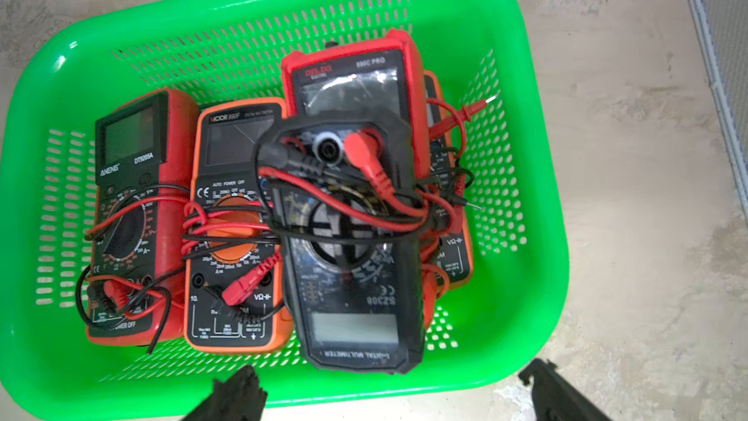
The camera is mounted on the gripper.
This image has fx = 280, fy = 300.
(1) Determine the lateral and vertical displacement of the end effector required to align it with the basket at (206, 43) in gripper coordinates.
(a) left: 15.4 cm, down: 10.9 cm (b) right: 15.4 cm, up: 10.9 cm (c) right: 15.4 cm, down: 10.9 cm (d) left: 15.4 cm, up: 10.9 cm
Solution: d
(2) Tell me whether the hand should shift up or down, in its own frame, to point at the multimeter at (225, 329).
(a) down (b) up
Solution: a
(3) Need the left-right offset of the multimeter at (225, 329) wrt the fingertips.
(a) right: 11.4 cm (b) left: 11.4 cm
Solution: b
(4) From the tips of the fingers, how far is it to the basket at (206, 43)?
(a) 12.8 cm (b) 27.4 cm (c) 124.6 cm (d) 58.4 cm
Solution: b
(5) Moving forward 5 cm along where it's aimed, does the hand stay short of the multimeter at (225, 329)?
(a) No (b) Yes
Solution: b
